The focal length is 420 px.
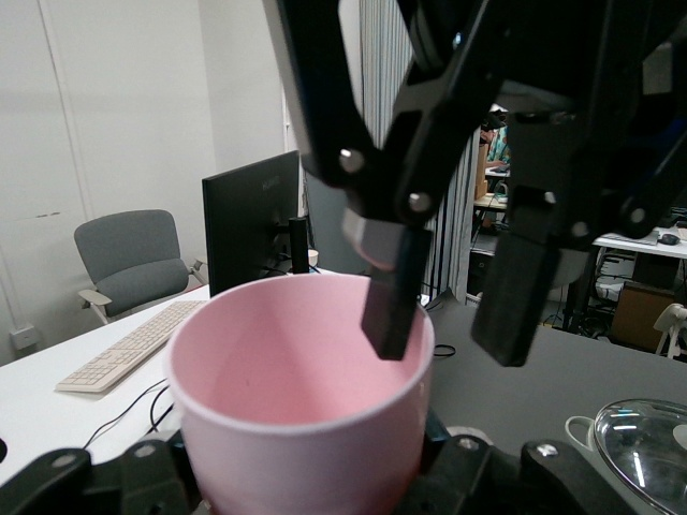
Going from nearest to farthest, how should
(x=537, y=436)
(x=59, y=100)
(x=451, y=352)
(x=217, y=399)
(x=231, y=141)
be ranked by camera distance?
1. (x=217, y=399)
2. (x=537, y=436)
3. (x=451, y=352)
4. (x=59, y=100)
5. (x=231, y=141)

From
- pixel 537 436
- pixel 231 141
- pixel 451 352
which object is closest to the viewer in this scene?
pixel 537 436

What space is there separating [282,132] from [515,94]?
7.465 feet

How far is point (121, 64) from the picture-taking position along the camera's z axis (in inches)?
81.71

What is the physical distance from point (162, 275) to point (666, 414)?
1.934 meters

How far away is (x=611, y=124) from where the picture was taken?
0.114 m

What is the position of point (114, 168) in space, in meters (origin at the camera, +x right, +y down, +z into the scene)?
(-1.210, -0.484, 2.148)

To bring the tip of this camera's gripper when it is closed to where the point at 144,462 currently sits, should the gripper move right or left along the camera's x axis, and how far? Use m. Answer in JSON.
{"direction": "left", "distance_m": 0.043}

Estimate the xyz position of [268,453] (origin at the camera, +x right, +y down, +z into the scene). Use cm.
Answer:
(-1.5, 3.7, 8.0)

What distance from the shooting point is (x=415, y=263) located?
11.3cm

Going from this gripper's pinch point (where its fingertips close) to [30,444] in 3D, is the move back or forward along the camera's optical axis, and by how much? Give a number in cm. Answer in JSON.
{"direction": "forward", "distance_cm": 59.2}

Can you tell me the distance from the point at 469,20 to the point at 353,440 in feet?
0.328

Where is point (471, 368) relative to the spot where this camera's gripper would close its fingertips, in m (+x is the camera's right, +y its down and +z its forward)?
(0.299, 0.185, 0.797)

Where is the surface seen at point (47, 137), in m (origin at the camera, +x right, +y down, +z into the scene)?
(-1.358, -0.564, 1.870)

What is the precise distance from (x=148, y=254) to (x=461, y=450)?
212.5cm

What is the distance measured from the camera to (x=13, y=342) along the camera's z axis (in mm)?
1872

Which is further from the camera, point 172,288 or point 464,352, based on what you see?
point 172,288

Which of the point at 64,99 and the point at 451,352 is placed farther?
the point at 64,99

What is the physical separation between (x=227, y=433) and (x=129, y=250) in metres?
2.089

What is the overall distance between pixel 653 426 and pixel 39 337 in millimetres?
2335

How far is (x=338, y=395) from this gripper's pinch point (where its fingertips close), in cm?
2.3

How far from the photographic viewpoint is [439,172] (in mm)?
108

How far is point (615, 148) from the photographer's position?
0.380ft

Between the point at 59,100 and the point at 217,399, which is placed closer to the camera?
the point at 217,399

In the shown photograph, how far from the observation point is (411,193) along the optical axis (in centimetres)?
10.8

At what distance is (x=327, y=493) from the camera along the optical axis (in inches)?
3.37

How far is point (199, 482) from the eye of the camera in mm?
103
